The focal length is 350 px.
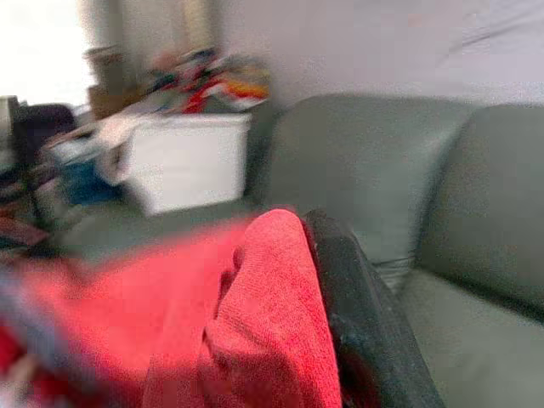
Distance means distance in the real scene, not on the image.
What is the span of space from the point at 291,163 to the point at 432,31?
50.3 centimetres

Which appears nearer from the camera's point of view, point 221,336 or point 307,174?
point 221,336

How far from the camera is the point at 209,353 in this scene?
0.061m

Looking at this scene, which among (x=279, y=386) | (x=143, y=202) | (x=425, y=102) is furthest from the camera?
(x=143, y=202)

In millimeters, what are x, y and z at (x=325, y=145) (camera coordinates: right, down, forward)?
(138, -135, 861)

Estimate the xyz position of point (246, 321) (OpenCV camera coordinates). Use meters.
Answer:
(-0.005, 0.022, 0.062)

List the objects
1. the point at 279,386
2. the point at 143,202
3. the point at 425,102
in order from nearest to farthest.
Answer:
1. the point at 279,386
2. the point at 425,102
3. the point at 143,202

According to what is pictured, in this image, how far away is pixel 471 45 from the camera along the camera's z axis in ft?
2.763

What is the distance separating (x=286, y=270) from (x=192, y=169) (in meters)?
0.997

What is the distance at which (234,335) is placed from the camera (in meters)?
0.061

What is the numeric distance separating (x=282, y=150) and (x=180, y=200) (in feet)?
1.129

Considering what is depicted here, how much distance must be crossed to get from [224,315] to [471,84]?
99.0 centimetres

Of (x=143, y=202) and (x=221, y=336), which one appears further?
(x=143, y=202)

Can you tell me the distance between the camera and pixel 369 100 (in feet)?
2.783

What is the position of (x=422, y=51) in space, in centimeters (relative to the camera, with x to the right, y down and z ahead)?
(40.6, -39.8, 91.6)

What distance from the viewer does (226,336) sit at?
0.061 meters

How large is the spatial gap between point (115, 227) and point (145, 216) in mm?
88

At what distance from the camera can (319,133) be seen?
2.896 feet

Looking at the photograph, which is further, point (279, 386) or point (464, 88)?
point (464, 88)

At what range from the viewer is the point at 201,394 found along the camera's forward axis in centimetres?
6.8

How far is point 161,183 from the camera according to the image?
0.989 meters

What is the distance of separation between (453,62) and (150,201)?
2.938ft

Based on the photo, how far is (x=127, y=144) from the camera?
92.0cm
